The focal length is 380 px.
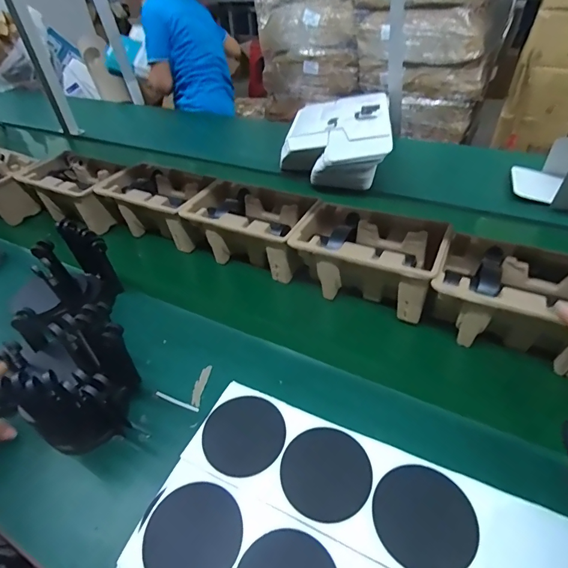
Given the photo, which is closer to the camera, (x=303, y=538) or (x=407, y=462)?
(x=303, y=538)

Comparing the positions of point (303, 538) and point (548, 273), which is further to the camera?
point (548, 273)

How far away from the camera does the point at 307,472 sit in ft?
1.316

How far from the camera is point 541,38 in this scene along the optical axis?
1.364 meters

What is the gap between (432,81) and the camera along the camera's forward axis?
1.638 metres

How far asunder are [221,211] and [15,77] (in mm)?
1848

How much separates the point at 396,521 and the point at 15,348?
1.559 ft

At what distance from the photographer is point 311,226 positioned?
0.639 meters

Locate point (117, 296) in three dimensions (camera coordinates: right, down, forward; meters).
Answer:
(-0.298, 0.023, 0.676)

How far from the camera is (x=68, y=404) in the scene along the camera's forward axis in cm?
46.4

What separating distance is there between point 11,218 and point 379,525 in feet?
3.137

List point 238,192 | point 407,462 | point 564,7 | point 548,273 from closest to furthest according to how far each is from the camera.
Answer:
point 407,462 → point 548,273 → point 238,192 → point 564,7

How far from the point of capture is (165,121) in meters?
1.542

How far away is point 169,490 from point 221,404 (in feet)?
0.350

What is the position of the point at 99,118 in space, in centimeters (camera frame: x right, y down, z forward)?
(-68.5, -61.4, 139.8)

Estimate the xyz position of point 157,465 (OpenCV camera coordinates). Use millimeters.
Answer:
(-153, 221, 458)

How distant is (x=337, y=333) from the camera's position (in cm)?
64.3

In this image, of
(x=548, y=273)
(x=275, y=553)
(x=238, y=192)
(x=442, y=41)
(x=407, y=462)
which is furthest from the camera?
(x=442, y=41)

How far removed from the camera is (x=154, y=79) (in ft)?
5.512

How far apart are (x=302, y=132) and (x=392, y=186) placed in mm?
280

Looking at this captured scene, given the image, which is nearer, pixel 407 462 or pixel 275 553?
pixel 275 553

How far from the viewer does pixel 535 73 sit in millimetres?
1411

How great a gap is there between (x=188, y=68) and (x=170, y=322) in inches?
54.58
